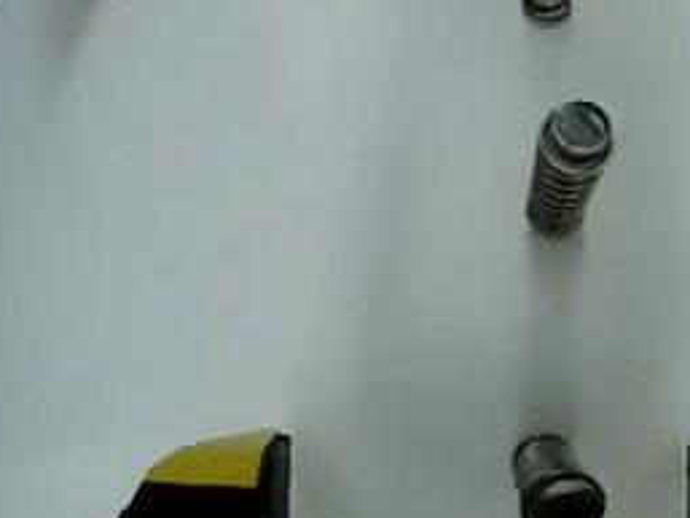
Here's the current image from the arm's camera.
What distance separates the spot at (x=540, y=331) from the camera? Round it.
about 15 cm
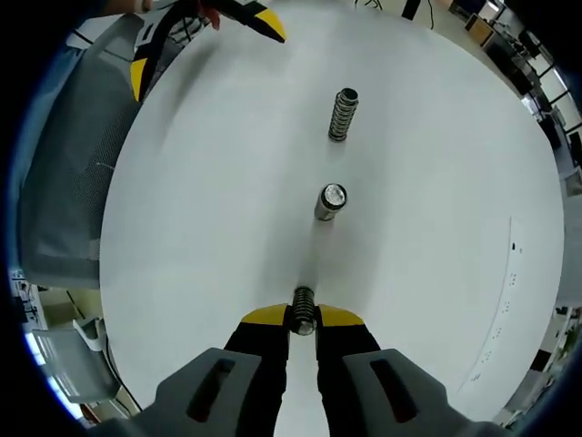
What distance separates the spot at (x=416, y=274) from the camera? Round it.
about 15 cm
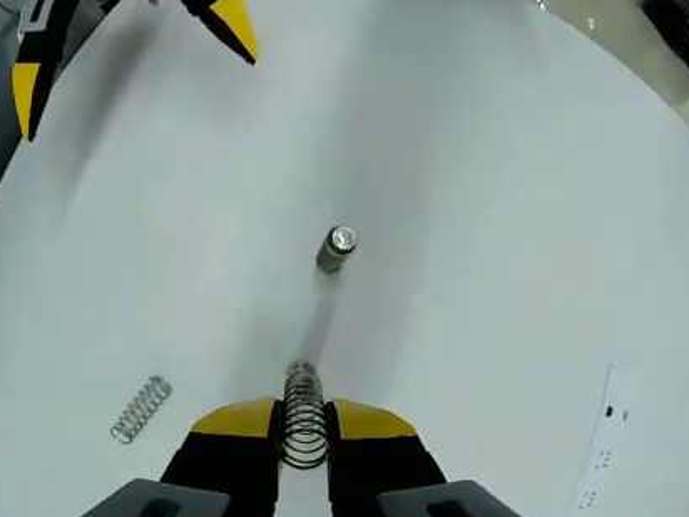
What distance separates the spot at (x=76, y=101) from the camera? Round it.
about 22 cm
